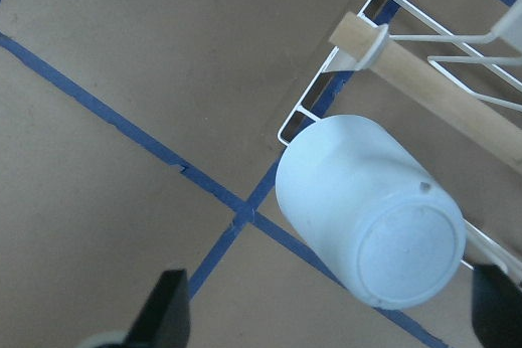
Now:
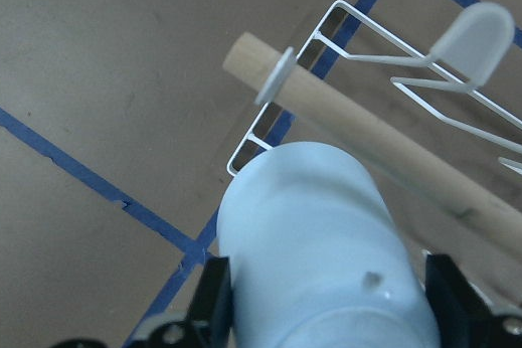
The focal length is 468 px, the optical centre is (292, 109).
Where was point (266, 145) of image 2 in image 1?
[313, 116]
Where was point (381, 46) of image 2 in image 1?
[418, 28]
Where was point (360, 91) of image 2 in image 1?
hidden
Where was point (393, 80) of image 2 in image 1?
[429, 59]
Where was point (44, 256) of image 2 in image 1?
[108, 214]
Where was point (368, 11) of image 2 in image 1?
out of view
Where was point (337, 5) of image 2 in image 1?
out of view
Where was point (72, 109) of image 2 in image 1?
[136, 81]
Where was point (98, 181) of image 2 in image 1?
[158, 147]
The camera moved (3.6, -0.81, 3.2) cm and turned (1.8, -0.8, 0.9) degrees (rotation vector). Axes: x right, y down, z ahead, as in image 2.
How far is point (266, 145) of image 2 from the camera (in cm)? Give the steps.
Same point in image 1: (313, 116)
Lens distortion: small
With the camera's turn undone = (313, 116) rotated by (-1.8, 0.8, -0.9) degrees = (320, 130)
Parallax in x = 320 - 266 = 54 px
Pixels from centre = 320 - 292 = 28 px
Depth = (focal length * move right - pixels from centre * move ahead) / parallax = (468 * 3.6 - 28 * 3.2) / 54 = (1684.8 - 89.6) / 54 = 1595.2 / 54 = 29.5 cm
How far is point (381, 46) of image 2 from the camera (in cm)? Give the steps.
Same point in image 1: (418, 28)
Lens distortion: small
With the camera's turn undone = (418, 28) rotated by (-1.8, 0.8, -0.9) degrees = (423, 41)
Parallax in x = 423 - 381 = 42 px
Pixels from centre = 423 - 292 = 131 px
Depth = (focal length * move right - pixels from centre * move ahead) / parallax = (468 * 3.6 - 131 * 3.2) / 42 = (1684.8 - 419.2) / 42 = 1265.6 / 42 = 30.1 cm
